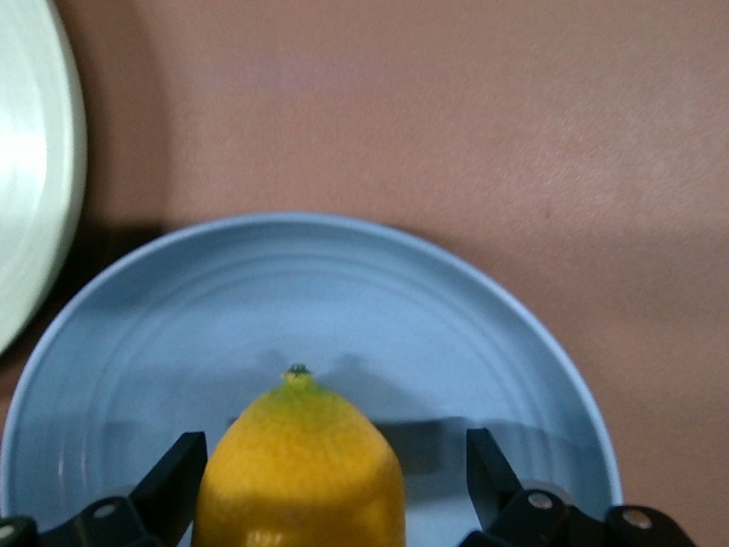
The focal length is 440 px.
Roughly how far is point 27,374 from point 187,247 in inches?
2.52

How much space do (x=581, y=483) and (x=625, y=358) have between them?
45mm

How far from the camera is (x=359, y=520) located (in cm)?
10.6

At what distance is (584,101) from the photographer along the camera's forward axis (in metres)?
0.141

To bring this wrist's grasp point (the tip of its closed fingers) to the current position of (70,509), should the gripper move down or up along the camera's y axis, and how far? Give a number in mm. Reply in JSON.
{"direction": "down", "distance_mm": 23}

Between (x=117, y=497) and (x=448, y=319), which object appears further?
(x=448, y=319)

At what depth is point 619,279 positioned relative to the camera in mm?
148

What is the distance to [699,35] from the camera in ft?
0.446

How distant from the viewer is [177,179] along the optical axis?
6.09 inches

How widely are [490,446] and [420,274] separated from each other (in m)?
0.057

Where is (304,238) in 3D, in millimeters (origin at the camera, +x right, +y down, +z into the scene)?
(-19, -11, 134)

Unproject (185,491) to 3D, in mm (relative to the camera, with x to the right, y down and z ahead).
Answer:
(-54, 65, 130)

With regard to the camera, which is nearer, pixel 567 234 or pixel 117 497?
pixel 117 497

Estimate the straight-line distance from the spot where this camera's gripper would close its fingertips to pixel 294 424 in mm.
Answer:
52

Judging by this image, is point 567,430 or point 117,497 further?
point 567,430

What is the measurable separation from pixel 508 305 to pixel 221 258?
88mm

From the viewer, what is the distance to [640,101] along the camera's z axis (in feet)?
0.458

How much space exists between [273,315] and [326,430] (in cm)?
4.8

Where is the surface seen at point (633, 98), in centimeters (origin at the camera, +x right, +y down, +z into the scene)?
(8.5, -5.7, 14.0)

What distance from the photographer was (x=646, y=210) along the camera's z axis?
144 millimetres

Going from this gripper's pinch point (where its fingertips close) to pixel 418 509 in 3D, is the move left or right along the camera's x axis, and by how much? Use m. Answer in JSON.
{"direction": "right", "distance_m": 0.029}

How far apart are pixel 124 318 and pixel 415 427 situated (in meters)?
0.104

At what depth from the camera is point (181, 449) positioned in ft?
0.440

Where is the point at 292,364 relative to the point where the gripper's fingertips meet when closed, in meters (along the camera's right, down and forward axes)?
(-0.015, -0.029, -0.010)

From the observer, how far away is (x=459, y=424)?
150mm
